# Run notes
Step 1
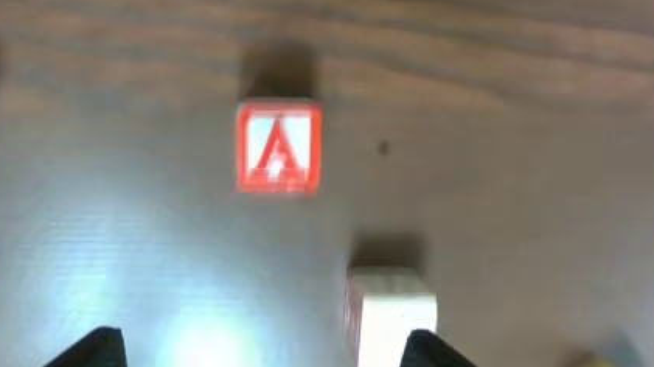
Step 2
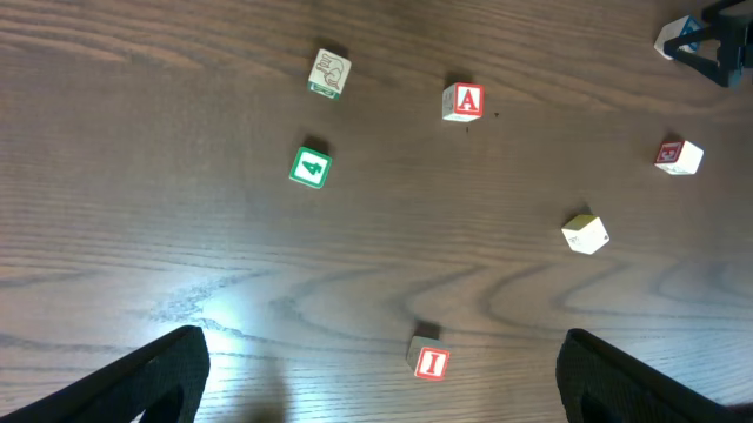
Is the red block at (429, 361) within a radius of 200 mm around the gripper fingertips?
no
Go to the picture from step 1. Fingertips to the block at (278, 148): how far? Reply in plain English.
The gap between the jaw tips and the block at (278, 148) is about 97 mm.
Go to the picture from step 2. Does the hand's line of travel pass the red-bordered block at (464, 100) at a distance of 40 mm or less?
no
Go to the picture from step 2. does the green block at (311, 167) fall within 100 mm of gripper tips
no
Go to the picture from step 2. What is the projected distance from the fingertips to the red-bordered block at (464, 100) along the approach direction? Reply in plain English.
Projected onto the approach axis, the distance from the fingertips to the red-bordered block at (464, 100) comes to 302 mm.
